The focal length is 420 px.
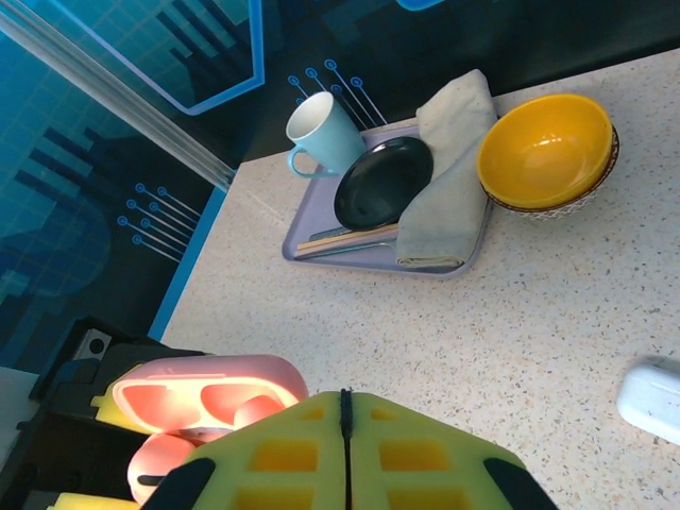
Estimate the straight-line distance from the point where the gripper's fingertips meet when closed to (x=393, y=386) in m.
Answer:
0.351

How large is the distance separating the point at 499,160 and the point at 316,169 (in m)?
0.336

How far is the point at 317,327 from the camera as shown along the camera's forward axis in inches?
20.81

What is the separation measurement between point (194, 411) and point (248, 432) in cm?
5.5

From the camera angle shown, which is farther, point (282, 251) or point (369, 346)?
point (282, 251)

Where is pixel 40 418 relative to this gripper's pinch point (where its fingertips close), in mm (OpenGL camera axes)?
(-107, -21, -52)

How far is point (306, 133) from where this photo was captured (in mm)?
601

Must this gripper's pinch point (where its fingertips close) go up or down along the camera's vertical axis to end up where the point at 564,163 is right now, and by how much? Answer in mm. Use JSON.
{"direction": "up", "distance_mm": 124}

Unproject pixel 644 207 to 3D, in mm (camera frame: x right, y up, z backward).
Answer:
(267, 46, -363)

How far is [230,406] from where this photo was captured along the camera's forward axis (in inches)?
4.49

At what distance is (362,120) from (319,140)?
12.6 cm

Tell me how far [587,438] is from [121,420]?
32.3 centimetres

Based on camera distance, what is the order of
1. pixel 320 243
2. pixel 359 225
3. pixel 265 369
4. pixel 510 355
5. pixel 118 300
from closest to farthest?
pixel 265 369 → pixel 510 355 → pixel 359 225 → pixel 320 243 → pixel 118 300

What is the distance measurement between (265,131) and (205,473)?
75.4 centimetres

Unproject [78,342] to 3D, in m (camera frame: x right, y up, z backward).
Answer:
(-0.112, -0.036, -0.176)

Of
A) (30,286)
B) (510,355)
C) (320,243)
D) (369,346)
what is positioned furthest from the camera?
(30,286)

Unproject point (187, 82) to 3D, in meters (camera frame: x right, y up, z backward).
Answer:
(-0.259, 0.298, -0.694)

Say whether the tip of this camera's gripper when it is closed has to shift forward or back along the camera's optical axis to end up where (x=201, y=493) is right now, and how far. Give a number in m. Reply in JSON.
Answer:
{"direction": "back", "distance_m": 0.039}

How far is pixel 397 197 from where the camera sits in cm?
52.9

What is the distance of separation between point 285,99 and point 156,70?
0.229m

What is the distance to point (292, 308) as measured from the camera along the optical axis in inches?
22.57

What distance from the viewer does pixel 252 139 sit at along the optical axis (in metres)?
0.791

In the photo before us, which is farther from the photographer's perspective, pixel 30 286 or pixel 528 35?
pixel 30 286

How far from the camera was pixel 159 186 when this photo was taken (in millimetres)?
826

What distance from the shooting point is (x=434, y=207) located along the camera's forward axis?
0.450 metres

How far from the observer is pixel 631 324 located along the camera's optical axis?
1.075 ft

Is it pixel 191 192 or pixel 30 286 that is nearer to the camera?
pixel 30 286
